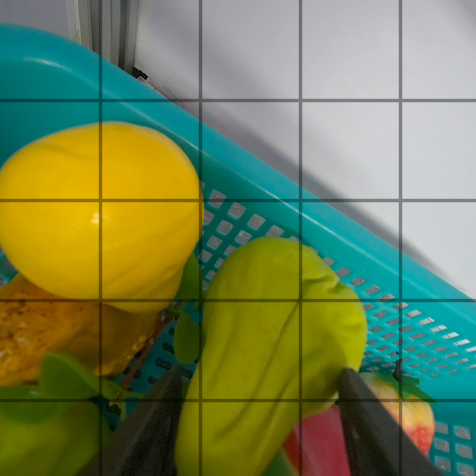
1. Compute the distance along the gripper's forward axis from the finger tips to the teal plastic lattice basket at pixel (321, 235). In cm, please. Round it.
5 cm.
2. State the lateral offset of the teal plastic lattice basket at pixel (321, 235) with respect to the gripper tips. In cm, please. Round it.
Right by 3 cm.
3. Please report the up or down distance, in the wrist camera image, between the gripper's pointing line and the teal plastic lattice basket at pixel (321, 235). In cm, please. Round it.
Up by 3 cm.
